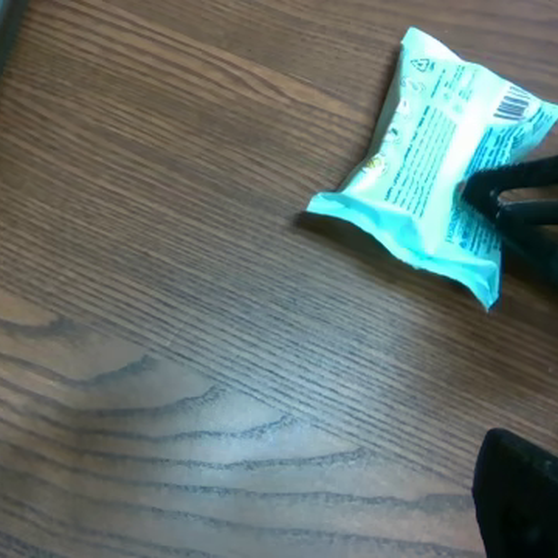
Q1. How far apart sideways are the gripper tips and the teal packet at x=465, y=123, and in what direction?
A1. For the teal packet at x=465, y=123: 12.0 cm right.

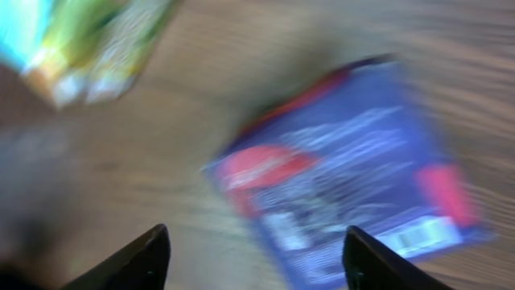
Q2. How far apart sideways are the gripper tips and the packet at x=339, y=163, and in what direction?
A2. For the packet at x=339, y=163: 4.5 cm right.

